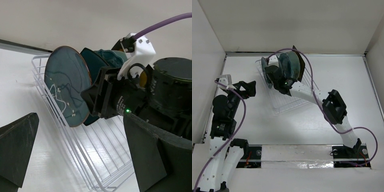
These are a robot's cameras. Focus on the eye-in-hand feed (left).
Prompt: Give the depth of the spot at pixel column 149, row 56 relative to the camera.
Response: about 25 cm

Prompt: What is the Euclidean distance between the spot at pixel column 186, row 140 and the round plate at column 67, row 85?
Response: about 35 cm

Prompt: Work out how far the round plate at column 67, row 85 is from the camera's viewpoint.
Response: about 40 cm

